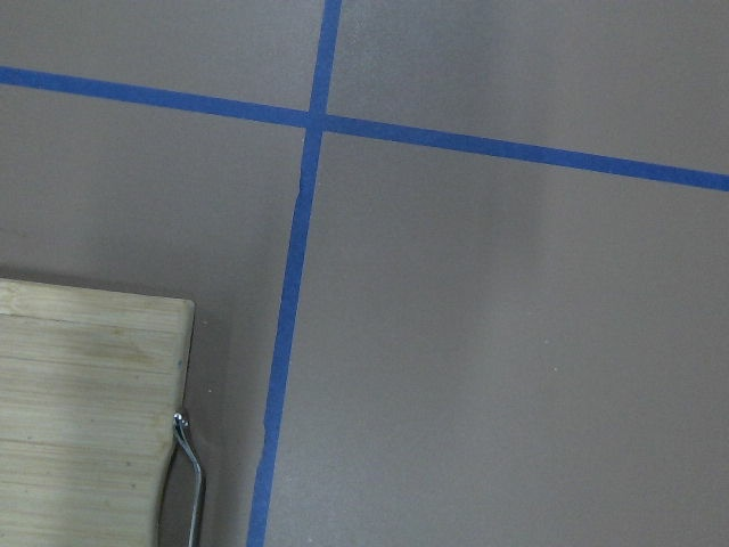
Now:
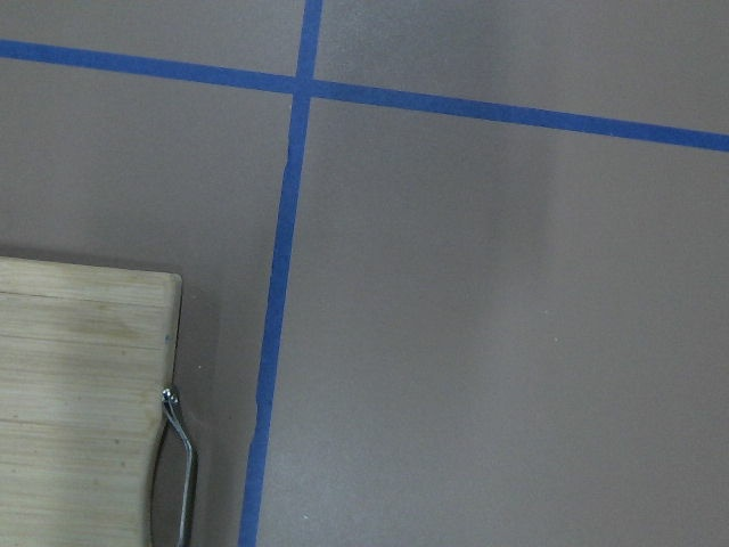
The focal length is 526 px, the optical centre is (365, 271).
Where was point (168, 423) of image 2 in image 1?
[177, 447]
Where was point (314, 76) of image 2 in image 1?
[327, 111]
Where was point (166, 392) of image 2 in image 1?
[178, 416]
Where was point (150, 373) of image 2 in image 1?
[162, 397]
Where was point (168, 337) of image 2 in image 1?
[180, 362]
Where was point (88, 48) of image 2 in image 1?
[108, 79]
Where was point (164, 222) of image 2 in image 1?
[178, 249]
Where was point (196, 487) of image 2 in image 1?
[204, 508]
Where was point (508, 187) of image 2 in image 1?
[511, 221]
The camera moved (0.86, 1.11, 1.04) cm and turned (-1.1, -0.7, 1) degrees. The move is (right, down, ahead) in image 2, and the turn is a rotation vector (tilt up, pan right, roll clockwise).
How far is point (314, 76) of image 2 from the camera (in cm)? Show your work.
In image 1: (327, 111)
Lens distortion: small
Corrected for the turn = (327, 111) rotated by (1.1, 0.7, -1) degrees = (330, 101)
Parallax in y = 101 − 76 = 25 px
Pixels from centre = 101 − 271 = -170 px
Depth = (focal length × move down − pixels from centre × move ahead) / parallax = (526 × 1.11 − (-170) × 1.04) / 25 = (583.86 − (-176.8)) / 25 = 760.66 / 25 = 30.4 cm
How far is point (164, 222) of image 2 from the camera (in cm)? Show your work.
In image 1: (178, 249)
Lens distortion: small
Corrected for the turn = (178, 249) rotated by (1.1, 0.7, -1) degrees = (185, 242)
Parallax in x = 185 − 164 = 21 px
Pixels from centre = 185 − 365 = -180 px
Depth = (focal length × move right − pixels from centre × move ahead) / parallax = (526 × 0.86 − (-180) × 1.04) / 21 = (452.36 − (-187.2)) / 21 = 639.56 / 21 = 30.5 cm
